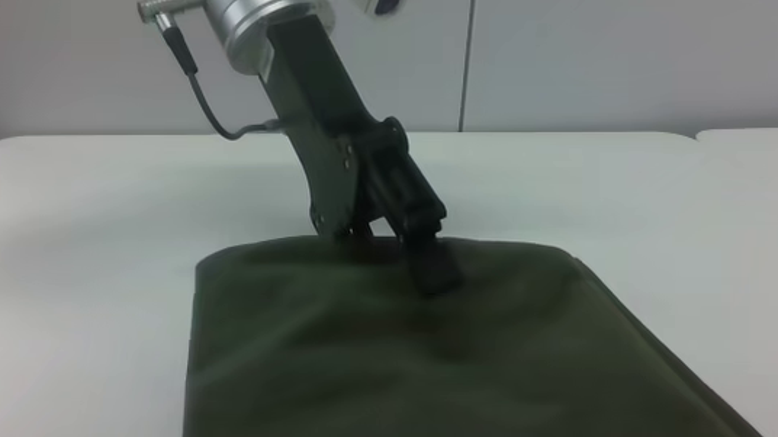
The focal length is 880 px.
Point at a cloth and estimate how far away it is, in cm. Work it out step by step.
Pixel: (497, 426)
Endpoints: (187, 405), (725, 405)
Apparent size = 725 − 187 = 538 px
Real size ≈ 23.5 cm
Depth = focal length × real size ÷ apparent size = 880 × 23.5 ÷ 538 = 38.4 cm
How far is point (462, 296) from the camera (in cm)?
46.7
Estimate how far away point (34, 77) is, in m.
0.71
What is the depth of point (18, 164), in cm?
66.1
